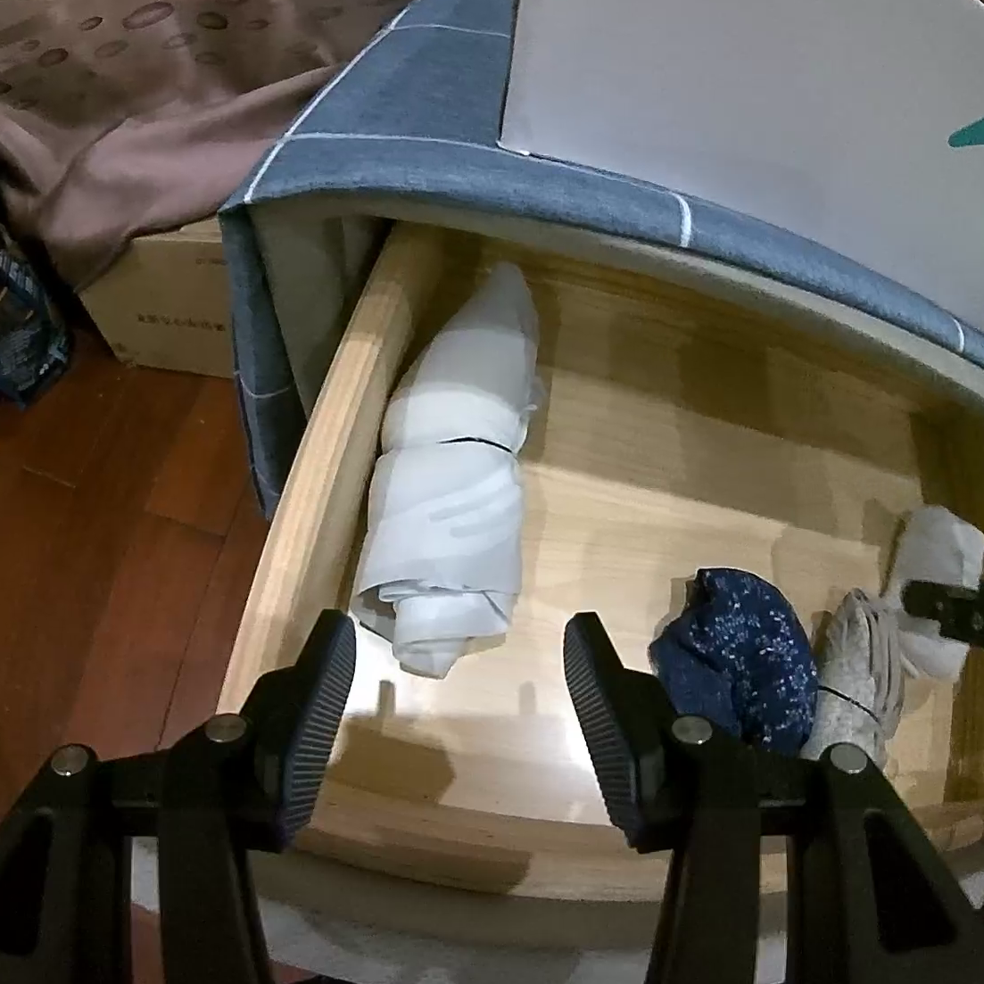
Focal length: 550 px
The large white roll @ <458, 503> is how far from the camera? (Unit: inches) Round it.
Maybe 8 in.

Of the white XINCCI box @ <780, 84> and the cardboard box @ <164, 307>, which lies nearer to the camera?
The closer one is the white XINCCI box.

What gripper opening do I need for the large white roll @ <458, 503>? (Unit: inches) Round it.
About 2 in.

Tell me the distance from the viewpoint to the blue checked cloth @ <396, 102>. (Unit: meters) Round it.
That's 0.16 m.

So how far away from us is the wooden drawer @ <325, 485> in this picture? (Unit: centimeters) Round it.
It's about 17 cm away.

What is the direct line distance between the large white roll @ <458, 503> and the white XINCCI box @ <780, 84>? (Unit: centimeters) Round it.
About 17 cm apart.

